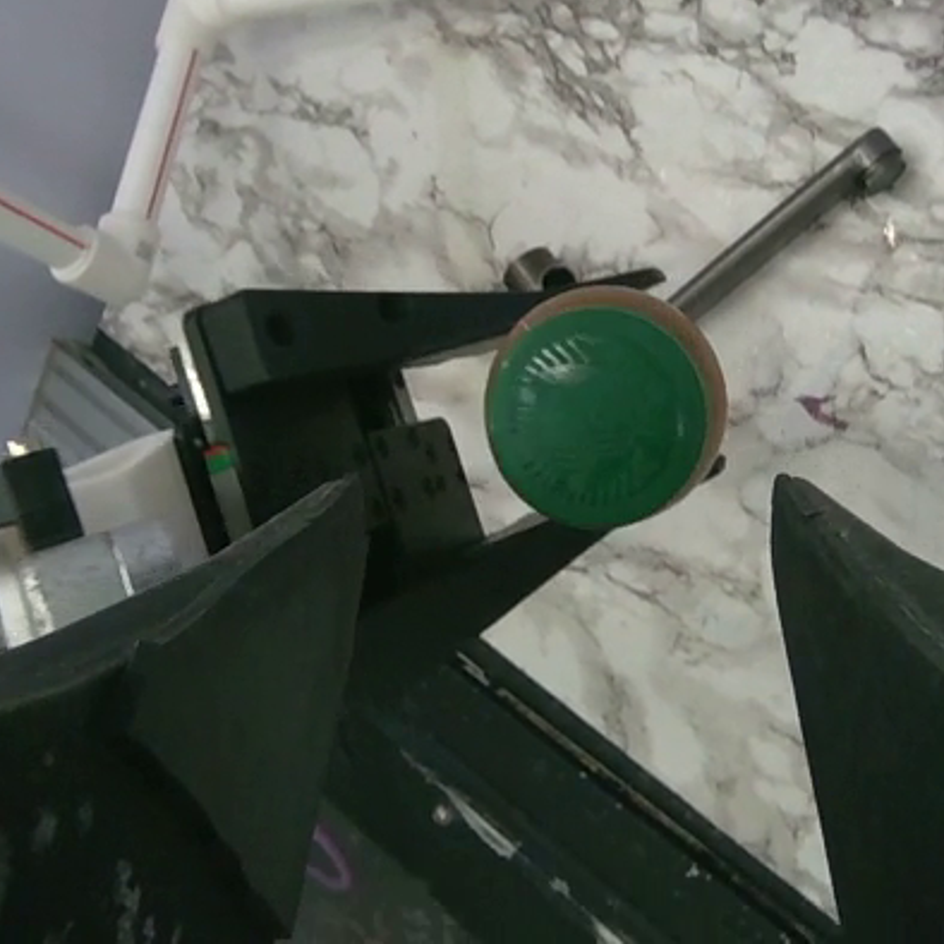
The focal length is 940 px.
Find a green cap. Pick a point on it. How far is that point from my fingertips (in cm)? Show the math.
Where the fingertips would meet: at (564, 499), depth ≈ 14.9 cm
Green cap: at (597, 394), depth ≈ 16.7 cm
Forward = object depth - fingertip depth = 16.7 - 14.9 = 1.8 cm
Right of the fingertips ≈ 0.5 cm
Down from the fingertips ≈ -1.6 cm
Total distance = √(forward² + right² + down²) = √(1.8² + 0.5² + (-1.6)²) = 2.5 cm
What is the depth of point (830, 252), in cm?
45.4
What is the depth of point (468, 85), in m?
0.560
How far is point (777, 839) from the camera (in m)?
0.455
